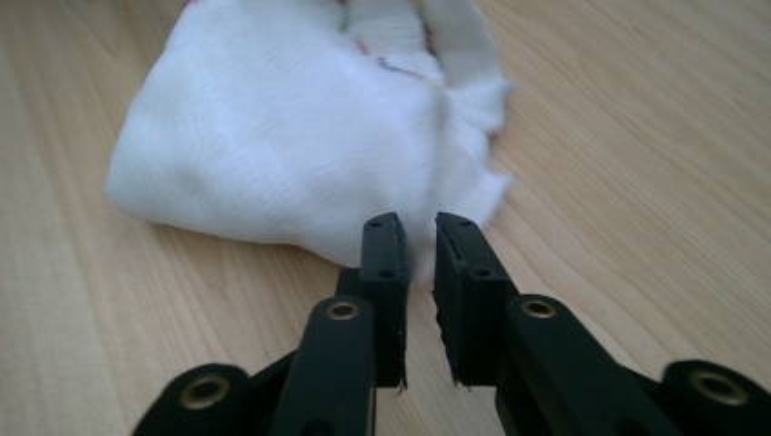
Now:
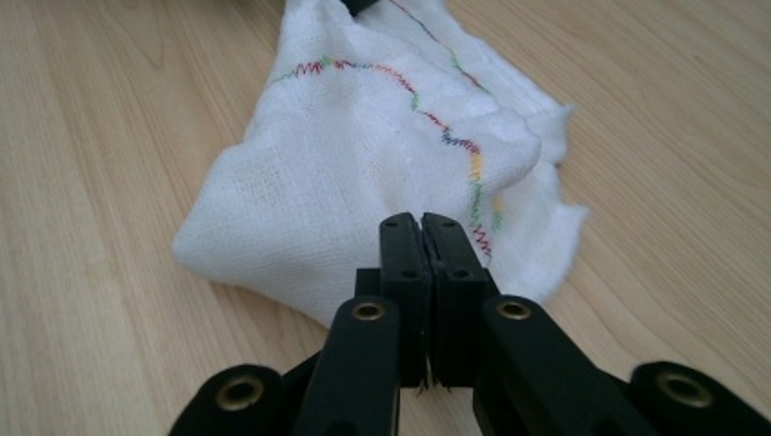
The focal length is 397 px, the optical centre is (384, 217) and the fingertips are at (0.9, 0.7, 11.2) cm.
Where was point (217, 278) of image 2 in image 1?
[154, 220]
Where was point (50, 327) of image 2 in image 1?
[7, 284]
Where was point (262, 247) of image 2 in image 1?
[192, 190]
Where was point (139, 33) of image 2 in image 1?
[95, 22]
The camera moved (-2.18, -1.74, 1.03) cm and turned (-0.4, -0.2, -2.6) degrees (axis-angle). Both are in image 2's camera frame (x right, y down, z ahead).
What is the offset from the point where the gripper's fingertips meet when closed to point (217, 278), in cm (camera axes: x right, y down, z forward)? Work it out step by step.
Match in image 1: (154, 220)
Lens distortion: small
Corrected for the turn = (154, 220) rotated by (0.4, 0.2, 2.6) degrees = (156, 207)
Parallax in y = 207 - 278 = -71 px
Pixels from centre = 207 - 217 = -10 px
Depth = (focal length * move down - pixels from centre * move ahead) / parallax = (397 * (-1.74) - (-10) * 1.03) / (-71) = (-690.78 - (-10.3)) / (-71) = -680.48 / (-71) = 9.6 cm
Right of the camera = (x - centre x) * depth / focal length = (217 - 384) * 9.6 / 397 = -4.0 cm
Down from the camera = (y - centre y) * depth / focal length = (278 - 217) * 9.6 / 397 = 1.5 cm
Offset = (right, down, depth) - fingertips = (-4.0, 1.5, 9.6) - (0.9, 0.7, 11.2) = (-4.9, 0.8, -1.6) cm
Is that point where the fingertips would close? maybe
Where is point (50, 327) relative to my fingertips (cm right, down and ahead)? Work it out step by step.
Match in image 1: (7, 284)
Lens distortion: small
Corrected for the turn = (7, 284) rotated by (0.4, 0.2, 2.6) degrees = (7, 264)
Parallax in y = 264 - 327 = -63 px
Pixels from centre = 264 - 217 = 47 px
Depth = (focal length * move down - pixels from centre * move ahead) / parallax = (397 * (-1.74) - 47 * 1.03) / (-63) = (-690.78 - 48.41) / (-63) = -739.19 / (-63) = 11.7 cm
Right of the camera: about -10.0 cm
Down from the camera: about 3.3 cm
Offset = (right, down, depth) - fingertips = (-10.0, 3.3, 11.7) - (0.9, 0.7, 11.2) = (-10.9, 2.6, 0.5) cm
Is that point where the fingertips would close? no
